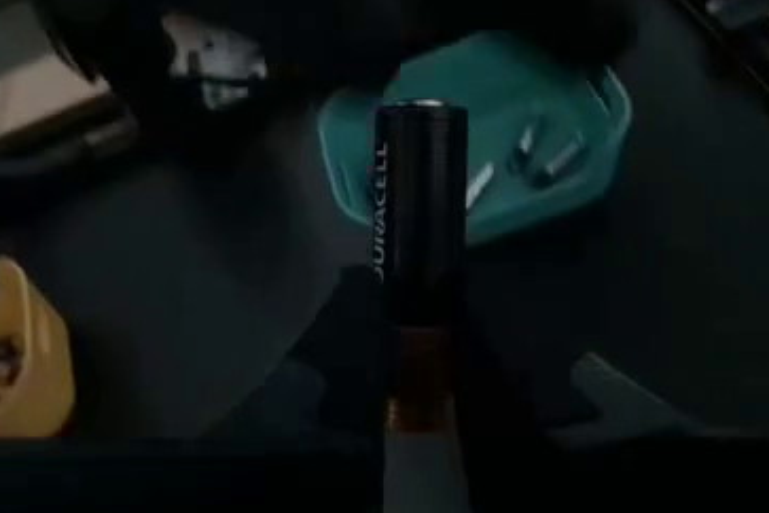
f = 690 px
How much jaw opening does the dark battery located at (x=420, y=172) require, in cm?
1.4 cm
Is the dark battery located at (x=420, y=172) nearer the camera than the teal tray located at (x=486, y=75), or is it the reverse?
The dark battery
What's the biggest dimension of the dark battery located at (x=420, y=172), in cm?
3.4 cm
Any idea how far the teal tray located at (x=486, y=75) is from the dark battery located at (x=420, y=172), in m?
0.321 m
